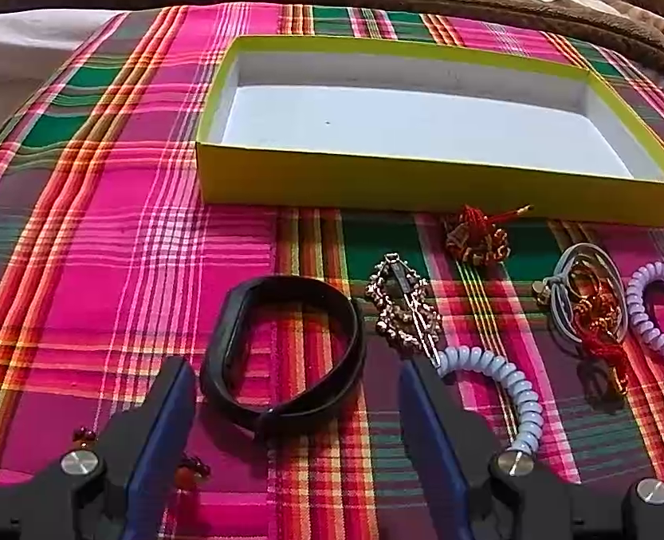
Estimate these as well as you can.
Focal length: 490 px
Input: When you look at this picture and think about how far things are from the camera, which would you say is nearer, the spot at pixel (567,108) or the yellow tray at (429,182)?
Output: the yellow tray at (429,182)
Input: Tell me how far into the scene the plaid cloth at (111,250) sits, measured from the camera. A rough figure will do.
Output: 21 cm
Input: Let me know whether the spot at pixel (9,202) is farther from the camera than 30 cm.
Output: nope
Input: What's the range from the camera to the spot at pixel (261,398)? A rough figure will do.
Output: 17 cm
